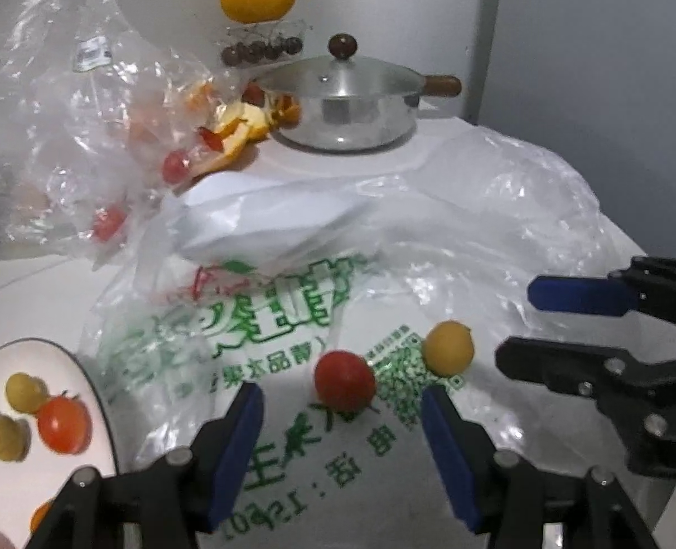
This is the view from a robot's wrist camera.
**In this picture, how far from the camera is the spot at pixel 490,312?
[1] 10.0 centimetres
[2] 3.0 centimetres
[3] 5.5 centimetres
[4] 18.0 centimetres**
4

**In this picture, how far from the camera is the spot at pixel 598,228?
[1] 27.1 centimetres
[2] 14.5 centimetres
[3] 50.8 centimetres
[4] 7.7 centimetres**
2

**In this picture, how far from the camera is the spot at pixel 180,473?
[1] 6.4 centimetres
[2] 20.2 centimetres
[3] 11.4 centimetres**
1

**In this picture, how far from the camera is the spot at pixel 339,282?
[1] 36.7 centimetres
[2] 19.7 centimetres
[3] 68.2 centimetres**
2

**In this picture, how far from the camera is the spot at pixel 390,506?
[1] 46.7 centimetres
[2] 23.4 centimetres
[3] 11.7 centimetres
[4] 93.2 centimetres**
3

